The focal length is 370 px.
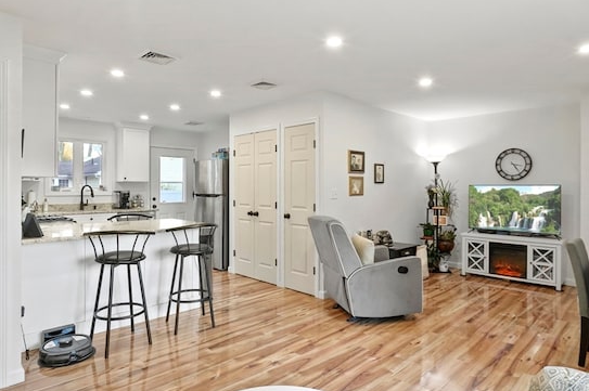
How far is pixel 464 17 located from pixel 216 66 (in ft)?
7.23

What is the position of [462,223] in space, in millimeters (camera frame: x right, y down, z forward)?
(2755, 456, 6125)

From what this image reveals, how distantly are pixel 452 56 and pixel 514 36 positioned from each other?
1.77ft

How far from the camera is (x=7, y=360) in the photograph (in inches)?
99.1

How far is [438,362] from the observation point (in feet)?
9.45

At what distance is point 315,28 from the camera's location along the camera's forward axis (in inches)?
107

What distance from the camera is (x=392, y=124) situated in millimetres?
5644

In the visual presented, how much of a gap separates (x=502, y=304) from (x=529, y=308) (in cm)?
26

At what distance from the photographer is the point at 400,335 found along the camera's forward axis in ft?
11.2

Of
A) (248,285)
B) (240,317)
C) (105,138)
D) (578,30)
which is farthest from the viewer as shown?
(105,138)

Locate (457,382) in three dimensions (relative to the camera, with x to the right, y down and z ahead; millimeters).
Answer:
(1109, 1276, 2586)

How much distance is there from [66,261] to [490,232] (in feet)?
17.9

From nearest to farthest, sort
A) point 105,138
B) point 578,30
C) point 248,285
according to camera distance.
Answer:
1. point 578,30
2. point 248,285
3. point 105,138

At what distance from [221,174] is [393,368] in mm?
4152

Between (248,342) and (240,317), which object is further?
(240,317)

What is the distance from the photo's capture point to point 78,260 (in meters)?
3.36

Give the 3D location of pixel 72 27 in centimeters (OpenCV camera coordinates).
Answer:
(-164, -124, 270)

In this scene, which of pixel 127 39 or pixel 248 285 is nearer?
pixel 127 39

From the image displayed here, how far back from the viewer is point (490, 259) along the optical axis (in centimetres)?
550

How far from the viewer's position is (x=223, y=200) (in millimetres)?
6067

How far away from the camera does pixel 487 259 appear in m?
5.48

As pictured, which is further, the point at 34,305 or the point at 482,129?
the point at 482,129

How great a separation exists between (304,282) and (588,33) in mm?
3673
